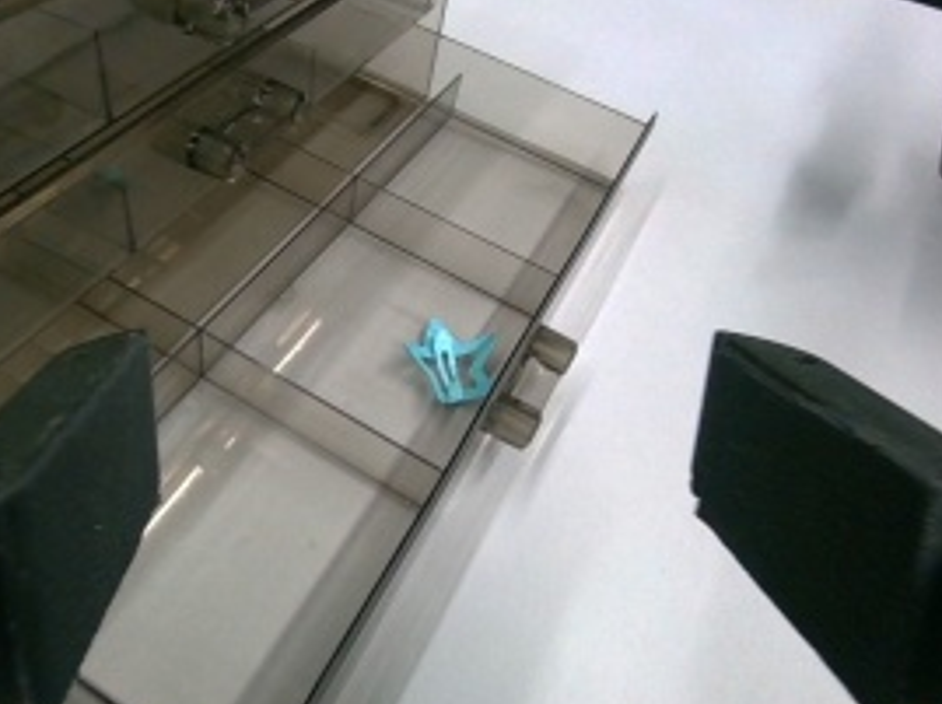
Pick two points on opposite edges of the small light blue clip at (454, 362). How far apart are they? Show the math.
Real size ≈ 2.0 cm
Opposite edges: (414, 362), (488, 362)
Size in pixels = 488 - 414 = 74 px
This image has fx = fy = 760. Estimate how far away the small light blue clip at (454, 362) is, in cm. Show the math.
Distance = focal length · real size / size in pixels = 760 · 2.0 / 74 = 20.5 cm
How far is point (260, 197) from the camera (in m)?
0.234
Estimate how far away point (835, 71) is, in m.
0.335
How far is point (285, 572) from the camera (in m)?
0.162
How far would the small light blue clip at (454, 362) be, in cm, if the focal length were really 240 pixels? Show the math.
Distance = focal length · real size / size in pixels = 240 · 2.0 / 74 = 6.5 cm
